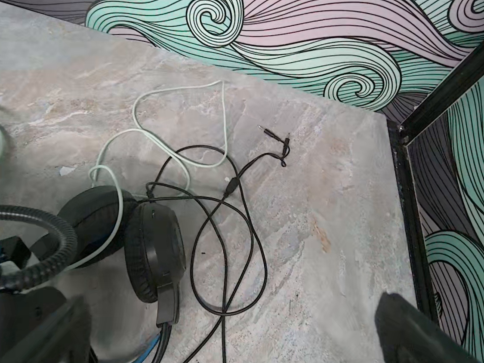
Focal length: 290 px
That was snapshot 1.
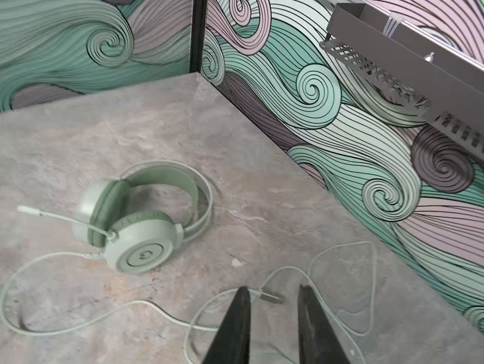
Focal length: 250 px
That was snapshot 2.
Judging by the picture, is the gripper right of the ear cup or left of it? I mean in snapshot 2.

Right

